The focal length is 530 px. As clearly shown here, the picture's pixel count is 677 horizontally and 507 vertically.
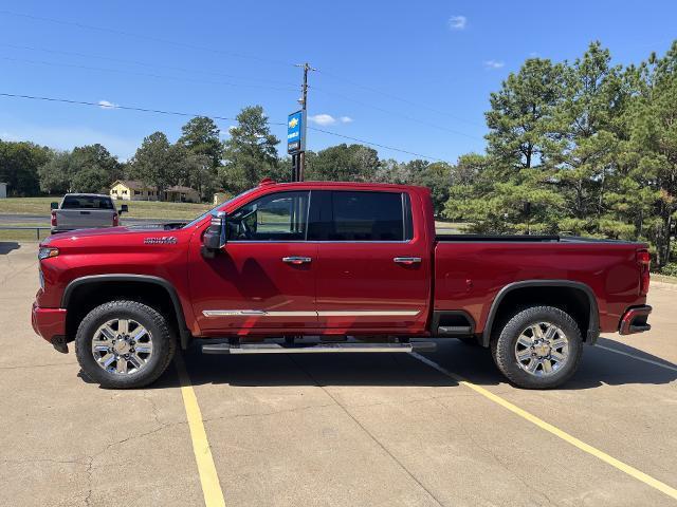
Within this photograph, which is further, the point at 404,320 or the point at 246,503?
the point at 404,320

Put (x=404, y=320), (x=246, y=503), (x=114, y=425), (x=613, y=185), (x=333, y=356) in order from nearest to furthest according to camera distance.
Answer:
(x=246, y=503)
(x=114, y=425)
(x=404, y=320)
(x=333, y=356)
(x=613, y=185)

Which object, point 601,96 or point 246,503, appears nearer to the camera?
point 246,503

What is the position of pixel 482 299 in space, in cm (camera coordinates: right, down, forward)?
(137, 44, 502)

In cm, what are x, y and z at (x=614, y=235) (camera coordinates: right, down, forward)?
(957, -64, 1838)

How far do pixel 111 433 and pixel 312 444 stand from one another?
1.50 m

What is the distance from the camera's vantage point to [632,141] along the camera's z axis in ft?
56.0

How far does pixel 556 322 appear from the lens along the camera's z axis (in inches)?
201

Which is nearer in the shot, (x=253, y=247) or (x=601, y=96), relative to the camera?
(x=253, y=247)

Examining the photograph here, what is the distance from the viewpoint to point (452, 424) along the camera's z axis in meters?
4.28

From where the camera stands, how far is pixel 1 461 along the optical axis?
3.46 meters

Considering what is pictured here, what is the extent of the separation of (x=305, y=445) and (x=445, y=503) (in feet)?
3.69

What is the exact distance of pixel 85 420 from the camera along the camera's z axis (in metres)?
4.14

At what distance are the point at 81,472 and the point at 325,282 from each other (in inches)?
94.1

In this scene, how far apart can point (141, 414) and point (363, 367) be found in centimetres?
243

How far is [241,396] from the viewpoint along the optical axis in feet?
15.7

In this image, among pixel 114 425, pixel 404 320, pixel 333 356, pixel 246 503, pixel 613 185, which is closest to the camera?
pixel 246 503

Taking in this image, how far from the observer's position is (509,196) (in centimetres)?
2064

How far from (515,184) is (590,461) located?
2041cm

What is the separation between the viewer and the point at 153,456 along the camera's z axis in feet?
11.8

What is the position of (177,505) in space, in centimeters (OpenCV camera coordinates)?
(-92, 143, 301)

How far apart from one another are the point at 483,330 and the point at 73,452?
3.58 meters

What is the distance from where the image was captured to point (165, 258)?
4680 mm
